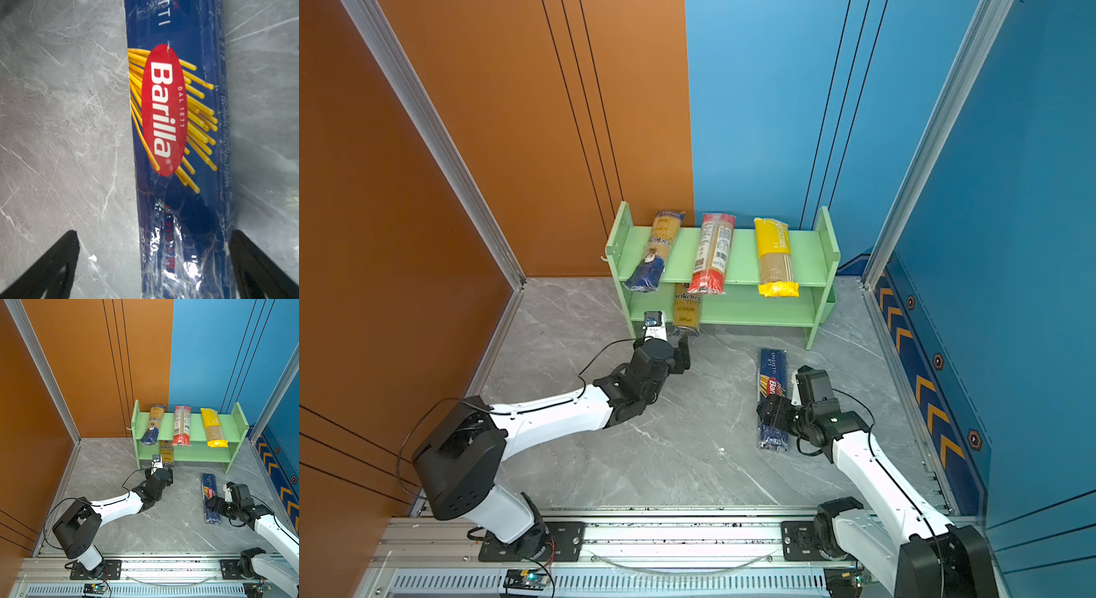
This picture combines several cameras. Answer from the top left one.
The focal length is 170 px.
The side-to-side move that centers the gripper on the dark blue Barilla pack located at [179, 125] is 17 millimeters to the right.
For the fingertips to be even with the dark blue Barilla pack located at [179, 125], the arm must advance 43 millimeters.
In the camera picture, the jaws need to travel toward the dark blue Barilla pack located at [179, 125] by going up.
